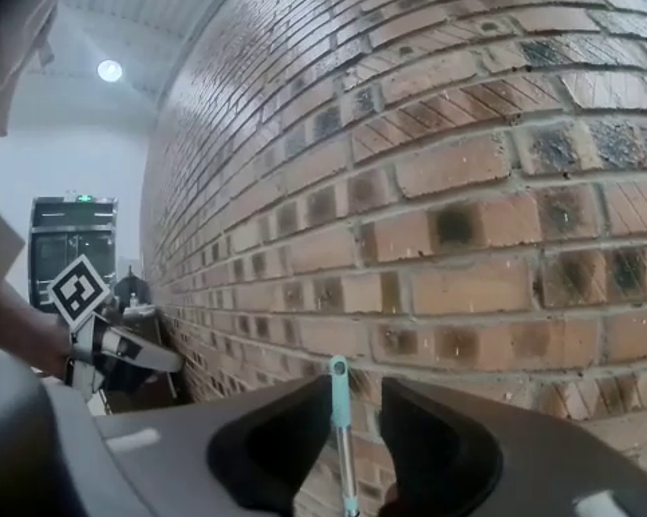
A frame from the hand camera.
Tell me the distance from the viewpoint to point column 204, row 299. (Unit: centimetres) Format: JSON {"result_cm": 59.1}
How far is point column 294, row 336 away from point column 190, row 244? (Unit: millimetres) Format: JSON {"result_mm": 585}
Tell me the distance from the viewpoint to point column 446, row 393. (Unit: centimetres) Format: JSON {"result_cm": 6.3}
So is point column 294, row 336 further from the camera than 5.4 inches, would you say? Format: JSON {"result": true}
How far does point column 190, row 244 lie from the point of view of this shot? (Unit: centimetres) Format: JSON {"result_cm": 67.5}
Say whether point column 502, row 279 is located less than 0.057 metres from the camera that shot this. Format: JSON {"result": false}
